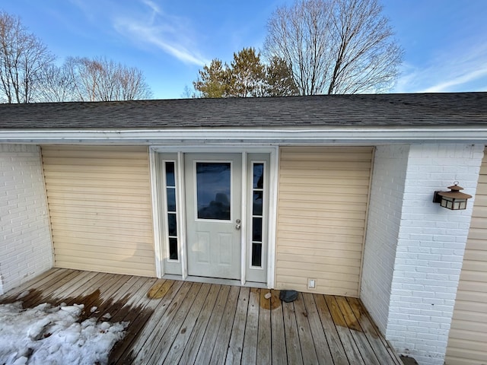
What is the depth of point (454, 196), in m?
1.64
